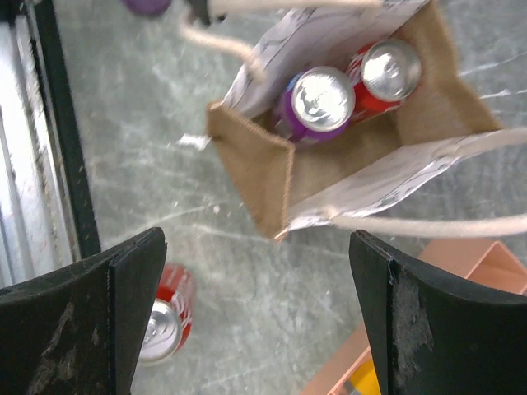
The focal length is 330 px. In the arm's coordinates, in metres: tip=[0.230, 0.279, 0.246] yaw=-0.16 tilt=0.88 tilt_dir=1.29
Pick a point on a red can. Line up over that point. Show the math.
Red can: at (383, 72)
Spot straight below the gripper: (238, 207)
Offset right in the picture ≈ 0.122 m
Offset up in the picture ≈ 0.125 m
Picture right, in the arm's axes = (cos(yaw), sin(yaw)) = (cos(-0.16), sin(-0.16)) = (0.987, -0.159)
Picture up, in the arm's axes = (-sin(yaw), cos(yaw)) = (0.159, 0.987)
Move = offset right × picture right + offset up × picture up = 0.122 × (0.987, -0.159) + 0.125 × (0.159, 0.987) = (0.140, 0.104) m
Goal = tip + move = (0.230, 0.279) + (0.140, 0.104) = (0.370, 0.383) m
Distance to move = √(0.140² + 0.104²) = 0.174 m
Lined up before moving (within 0.02 m)? 0.174 ≥ 0.02, so no
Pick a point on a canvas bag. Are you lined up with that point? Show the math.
Canvas bag: at (348, 177)
Spot straight below the gripper: (238, 207)
Offset right in the picture ≈ 0.134 m
Offset up in the picture ≈ 0.037 m
Picture right, in the arm's axes = (cos(yaw), sin(yaw)) = (cos(-0.16), sin(-0.16)) = (0.987, -0.159)
Picture up, in the arm's axes = (-sin(yaw), cos(yaw)) = (0.159, 0.987)
Move = offset right × picture right + offset up × picture up = 0.134 × (0.987, -0.159) + 0.037 × (0.159, 0.987) = (0.138, 0.015) m
Goal = tip + move = (0.230, 0.279) + (0.138, 0.015) = (0.368, 0.294) m
Distance to move = √(0.138² + 0.015²) = 0.139 m
Lined up (within 0.02 m)? 0.139 ≥ 0.02, so no
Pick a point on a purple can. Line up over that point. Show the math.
Purple can: at (314, 111)
Spot straight below the gripper: (238, 207)
Offset right in the picture ≈ 0.059 m
Offset up in the picture ≈ 0.087 m
Picture right, in the arm's axes = (cos(yaw), sin(yaw)) = (cos(-0.16), sin(-0.16)) = (0.987, -0.159)
Picture up, in the arm's axes = (-sin(yaw), cos(yaw)) = (0.159, 0.987)
Move = offset right × picture right + offset up × picture up = 0.059 × (0.987, -0.159) + 0.087 × (0.159, 0.987) = (0.072, 0.076) m
Goal = tip + move = (0.230, 0.279) + (0.072, 0.076) = (0.302, 0.355) m
Distance to move = √(0.072² + 0.076²) = 0.105 m
Lined up before moving (within 0.02 m)? 0.105 ≥ 0.02, so no
